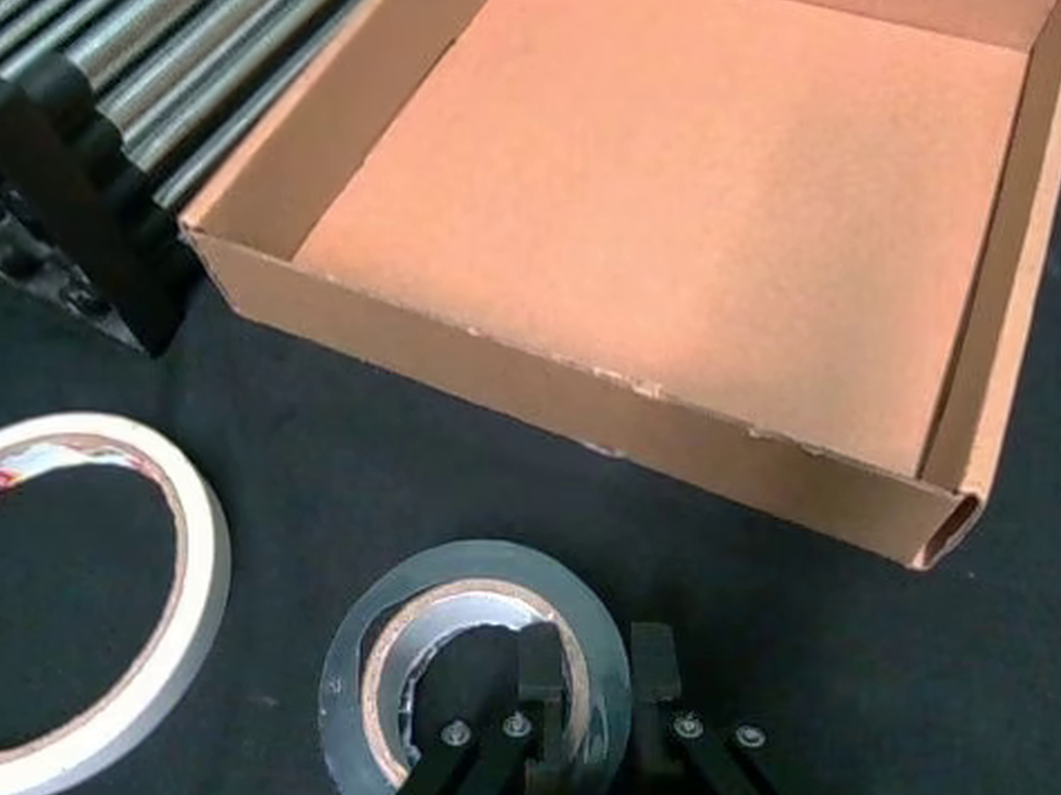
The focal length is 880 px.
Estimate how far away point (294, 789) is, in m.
0.187
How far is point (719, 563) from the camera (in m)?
0.208
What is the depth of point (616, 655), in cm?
18.2
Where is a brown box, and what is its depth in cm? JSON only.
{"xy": [677, 157], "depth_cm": 28.0}
